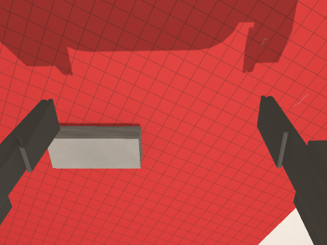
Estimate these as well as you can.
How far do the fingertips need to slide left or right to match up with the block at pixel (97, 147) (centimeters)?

left 4.5 cm

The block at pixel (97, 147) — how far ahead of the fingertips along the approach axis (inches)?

approx. 1.2 in

